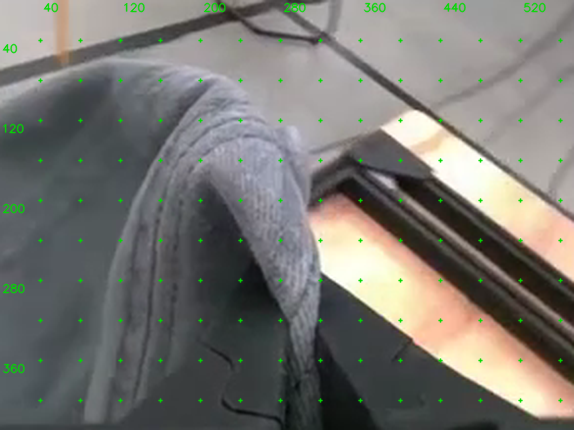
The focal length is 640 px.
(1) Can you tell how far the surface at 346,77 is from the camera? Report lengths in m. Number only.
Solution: 2.45
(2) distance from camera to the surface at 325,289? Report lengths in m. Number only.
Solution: 0.10
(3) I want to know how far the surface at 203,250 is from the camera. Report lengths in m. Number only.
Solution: 0.11
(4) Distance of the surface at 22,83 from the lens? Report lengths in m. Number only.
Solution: 1.75
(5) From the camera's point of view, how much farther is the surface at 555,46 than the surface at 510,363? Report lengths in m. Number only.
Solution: 2.92
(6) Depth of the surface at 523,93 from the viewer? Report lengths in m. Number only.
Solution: 2.86
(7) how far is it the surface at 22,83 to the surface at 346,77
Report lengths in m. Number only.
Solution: 1.22
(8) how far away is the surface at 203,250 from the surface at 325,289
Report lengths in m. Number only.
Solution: 0.02
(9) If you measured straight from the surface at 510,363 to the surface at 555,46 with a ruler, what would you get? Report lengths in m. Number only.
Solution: 3.31
